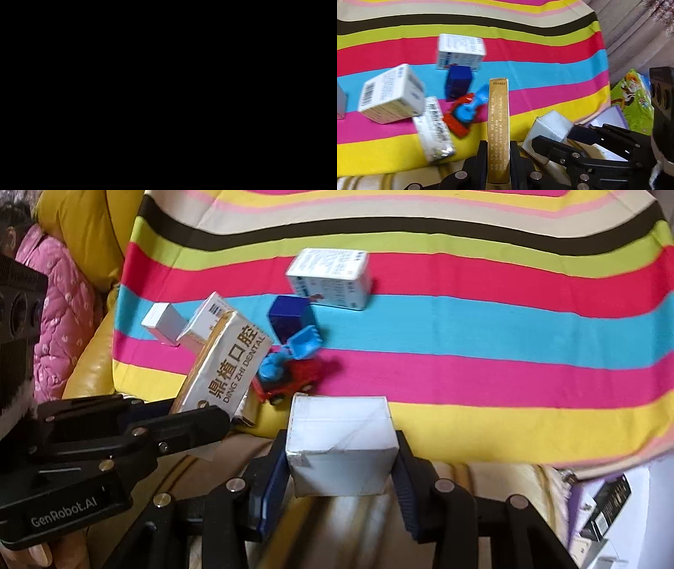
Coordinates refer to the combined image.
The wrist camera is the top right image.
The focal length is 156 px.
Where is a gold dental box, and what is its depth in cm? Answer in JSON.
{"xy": [498, 131], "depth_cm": 10.3}
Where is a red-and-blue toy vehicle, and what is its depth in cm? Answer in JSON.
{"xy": [465, 112], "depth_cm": 16.5}
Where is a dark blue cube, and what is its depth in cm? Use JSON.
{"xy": [459, 83], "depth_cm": 17.3}
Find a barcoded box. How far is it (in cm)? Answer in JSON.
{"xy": [391, 95], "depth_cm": 11.7}
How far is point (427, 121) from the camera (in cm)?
15.5
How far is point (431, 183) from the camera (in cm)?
12.2
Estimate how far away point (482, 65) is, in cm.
25.9
